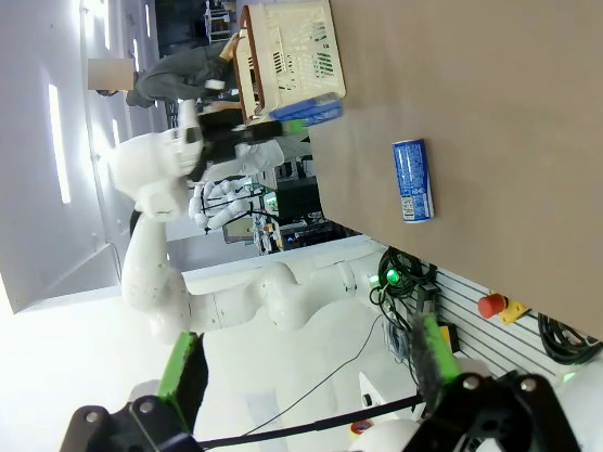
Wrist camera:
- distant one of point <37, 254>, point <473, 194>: Point <37, 254>.
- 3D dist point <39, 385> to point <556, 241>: 2347 millimetres.
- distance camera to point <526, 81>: 367 millimetres.
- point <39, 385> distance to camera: 1706 millimetres.
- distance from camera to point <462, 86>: 482 millimetres.
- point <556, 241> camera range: 376 millimetres.
